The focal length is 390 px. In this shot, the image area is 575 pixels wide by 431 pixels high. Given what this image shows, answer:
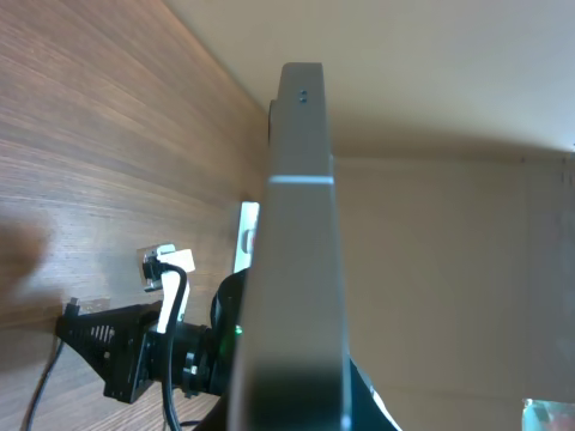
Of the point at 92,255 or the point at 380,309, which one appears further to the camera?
the point at 380,309

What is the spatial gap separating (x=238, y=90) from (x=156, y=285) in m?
0.489

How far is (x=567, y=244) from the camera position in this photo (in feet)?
3.219

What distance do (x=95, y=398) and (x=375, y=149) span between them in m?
0.863

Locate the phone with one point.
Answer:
(246, 228)

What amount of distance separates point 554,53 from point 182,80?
526mm

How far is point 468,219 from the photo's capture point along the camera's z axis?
1.051 meters

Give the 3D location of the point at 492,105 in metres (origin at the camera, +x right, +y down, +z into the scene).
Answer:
(0.389, -0.208, 0.717)

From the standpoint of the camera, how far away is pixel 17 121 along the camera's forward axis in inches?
12.93

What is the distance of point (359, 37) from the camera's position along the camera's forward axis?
21.44 inches

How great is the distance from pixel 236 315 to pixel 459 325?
0.915 meters

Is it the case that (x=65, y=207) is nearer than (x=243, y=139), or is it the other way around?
(x=65, y=207)

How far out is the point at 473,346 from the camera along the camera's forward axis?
1019mm

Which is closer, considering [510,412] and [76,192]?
[76,192]

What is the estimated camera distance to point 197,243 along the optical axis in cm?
62.4

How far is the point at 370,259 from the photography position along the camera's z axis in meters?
1.118

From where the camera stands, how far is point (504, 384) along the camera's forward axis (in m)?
0.993

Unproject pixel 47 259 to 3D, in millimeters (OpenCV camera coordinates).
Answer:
(-222, 40, 365)
